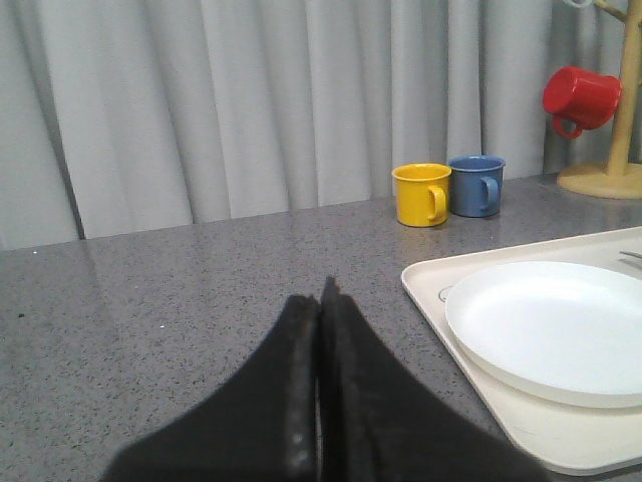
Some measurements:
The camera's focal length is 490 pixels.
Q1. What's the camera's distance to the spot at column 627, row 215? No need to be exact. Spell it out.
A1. six hundred thirty-nine millimetres

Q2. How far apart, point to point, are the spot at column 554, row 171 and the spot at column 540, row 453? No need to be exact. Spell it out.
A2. six hundred forty-nine millimetres

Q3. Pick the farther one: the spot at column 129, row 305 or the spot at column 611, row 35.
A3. the spot at column 611, row 35

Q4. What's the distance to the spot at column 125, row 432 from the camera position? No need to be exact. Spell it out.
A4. three hundred fifty-three millimetres

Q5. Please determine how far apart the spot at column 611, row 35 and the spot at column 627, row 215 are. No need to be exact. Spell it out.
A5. three hundred eight millimetres

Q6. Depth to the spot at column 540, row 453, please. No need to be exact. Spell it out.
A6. two hundred ninety-nine millimetres

